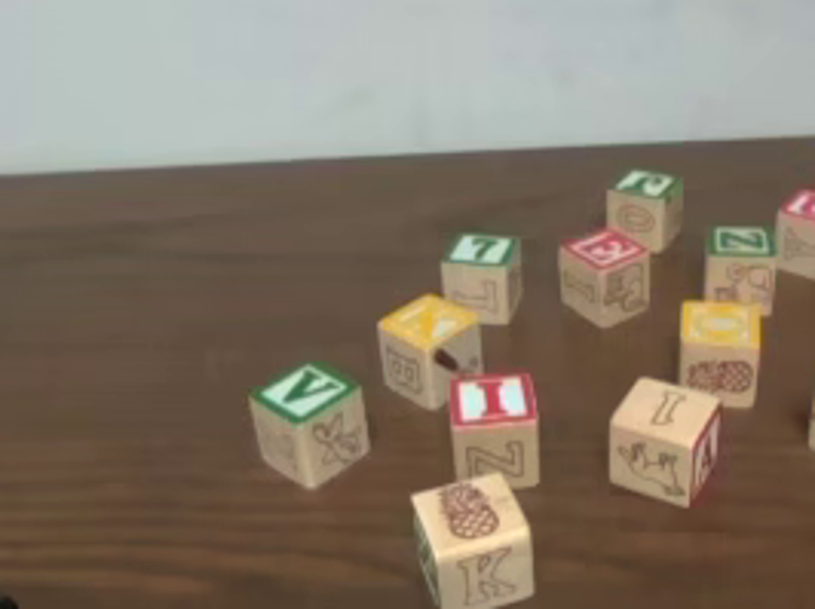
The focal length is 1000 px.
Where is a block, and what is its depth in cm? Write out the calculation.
Pixel: (660, 423)
Edge pixels: (650, 498), (678, 385)
Span in pixels = √((678 − 650)² + (498 − 385)²) = 116 px
Physical span ≈ 4.0 cm
Distance from the camera = focal length × physical span / span in pixels = 1000 × 4.0 / 116 = 34.5 cm
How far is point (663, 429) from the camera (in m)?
0.333
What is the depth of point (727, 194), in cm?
55.0
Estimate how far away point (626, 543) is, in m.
0.331
